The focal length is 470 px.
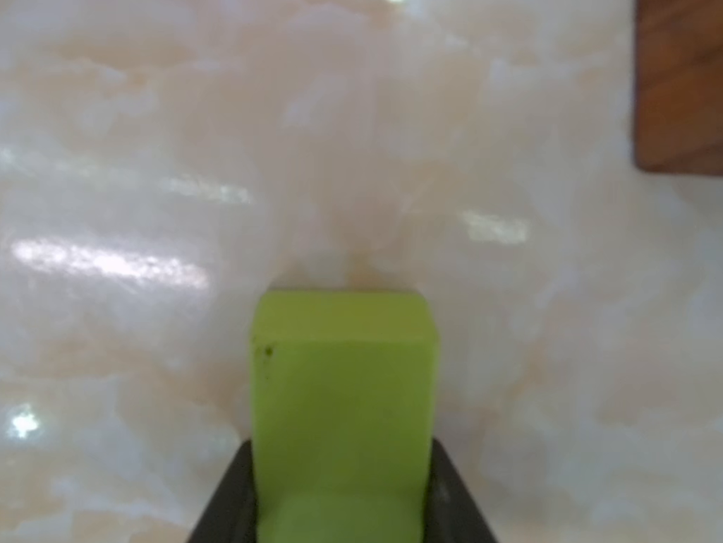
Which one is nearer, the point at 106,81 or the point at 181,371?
the point at 106,81

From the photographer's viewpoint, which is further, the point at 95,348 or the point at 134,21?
the point at 95,348

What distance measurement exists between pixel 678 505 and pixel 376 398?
0.079 metres

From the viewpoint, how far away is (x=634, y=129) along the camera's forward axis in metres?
0.080

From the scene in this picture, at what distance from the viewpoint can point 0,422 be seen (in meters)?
0.096

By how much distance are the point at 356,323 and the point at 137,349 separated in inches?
1.76

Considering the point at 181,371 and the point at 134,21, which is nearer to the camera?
the point at 134,21

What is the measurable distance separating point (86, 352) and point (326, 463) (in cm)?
5.0

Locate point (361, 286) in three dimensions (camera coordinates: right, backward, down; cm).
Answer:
(0.0, -8.8, 0.2)

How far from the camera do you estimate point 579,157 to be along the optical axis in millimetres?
81

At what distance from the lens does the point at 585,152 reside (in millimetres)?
81

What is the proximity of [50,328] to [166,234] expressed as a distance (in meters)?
0.030

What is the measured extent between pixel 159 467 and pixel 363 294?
57 mm

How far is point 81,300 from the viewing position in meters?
0.087

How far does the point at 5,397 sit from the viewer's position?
0.094 m

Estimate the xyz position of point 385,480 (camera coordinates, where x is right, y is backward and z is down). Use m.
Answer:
(0.003, -0.082, 0.031)

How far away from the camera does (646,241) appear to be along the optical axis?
88 mm

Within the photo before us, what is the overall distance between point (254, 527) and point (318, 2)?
8.4 centimetres

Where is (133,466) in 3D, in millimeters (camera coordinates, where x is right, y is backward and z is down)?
(-48, -102, 37)

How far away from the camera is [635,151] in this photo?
8.1 cm

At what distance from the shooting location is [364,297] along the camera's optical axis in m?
0.086
